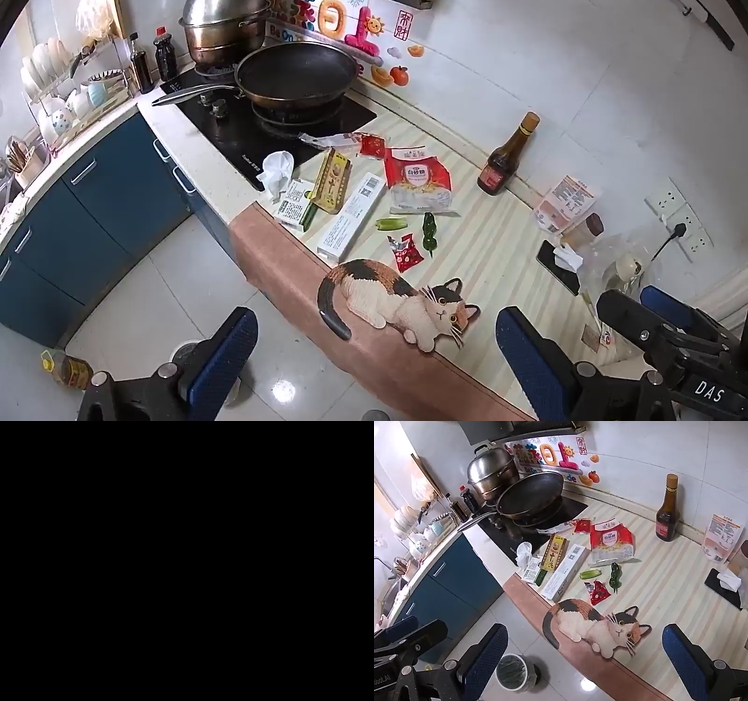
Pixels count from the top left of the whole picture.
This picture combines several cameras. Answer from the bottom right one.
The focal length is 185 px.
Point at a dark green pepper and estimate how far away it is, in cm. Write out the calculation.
Pixel: (614, 576)
Endpoints: (614, 593), (616, 563)
Span in pixels = sqrt((616 - 614)^2 + (593 - 563)^2) = 30 px
Physical span: about 9.5 cm
Depth = focal length * physical span / span in pixels = 185 * 9.5 / 30 = 58.6 cm
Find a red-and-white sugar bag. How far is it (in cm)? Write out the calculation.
Pixel: (612, 546)
Endpoints: (589, 542), (634, 539)
Span in pixels = sqrt((634 - 589)^2 + (542 - 539)^2) = 45 px
Physical span: about 16.3 cm
Depth = focal length * physical span / span in pixels = 185 * 16.3 / 45 = 67.0 cm
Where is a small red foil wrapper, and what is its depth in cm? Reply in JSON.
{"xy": [597, 594], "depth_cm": 54.3}
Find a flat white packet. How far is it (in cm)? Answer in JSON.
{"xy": [531, 569], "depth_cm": 63.0}
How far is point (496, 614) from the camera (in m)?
1.51
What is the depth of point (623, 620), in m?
0.49
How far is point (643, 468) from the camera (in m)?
0.52
